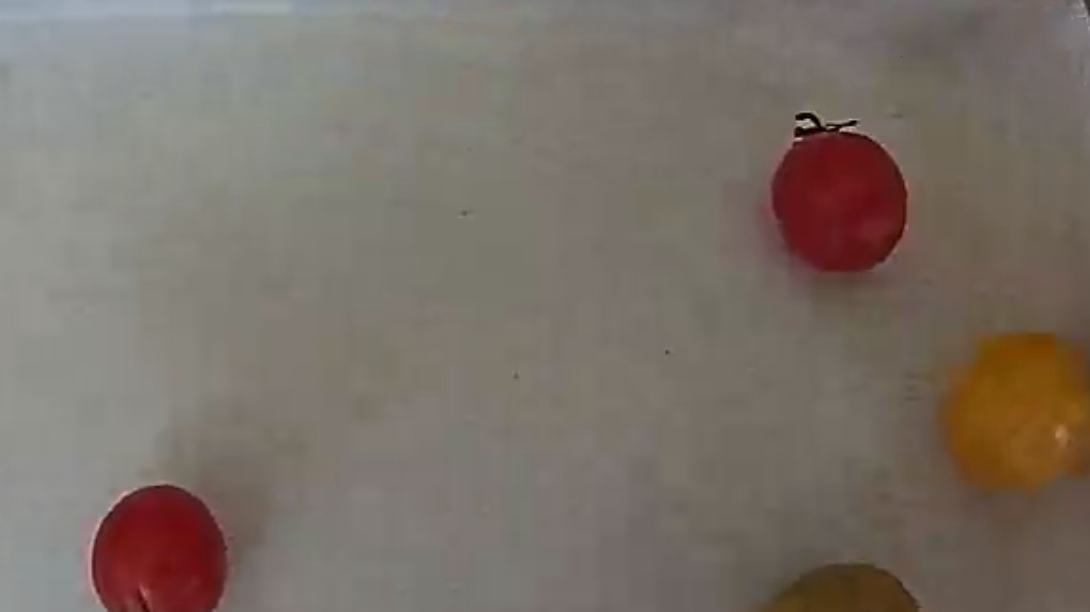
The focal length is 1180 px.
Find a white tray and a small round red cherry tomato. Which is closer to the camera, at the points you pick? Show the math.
White tray: at (343, 201), depth ≈ 18.0 cm
Small round red cherry tomato: at (163, 563), depth ≈ 14.9 cm
Depths: 14.9 < 18.0
Answer: small round red cherry tomato
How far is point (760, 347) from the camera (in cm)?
17.6
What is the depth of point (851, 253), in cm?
17.1
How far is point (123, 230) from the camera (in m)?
0.18
